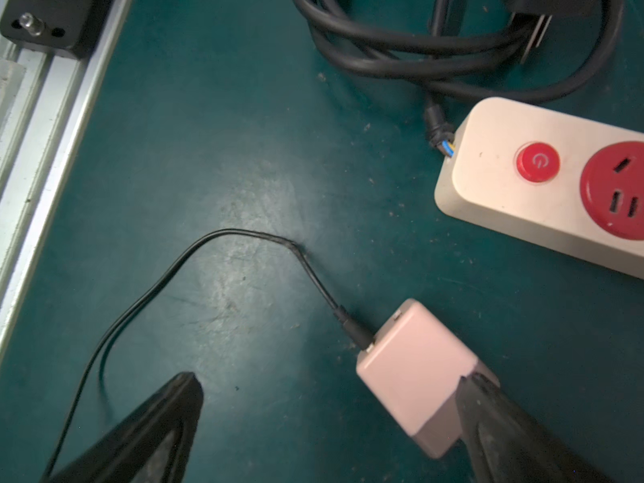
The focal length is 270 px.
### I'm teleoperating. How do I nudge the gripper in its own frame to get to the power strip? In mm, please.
right by 111, up by 54, forward by 50

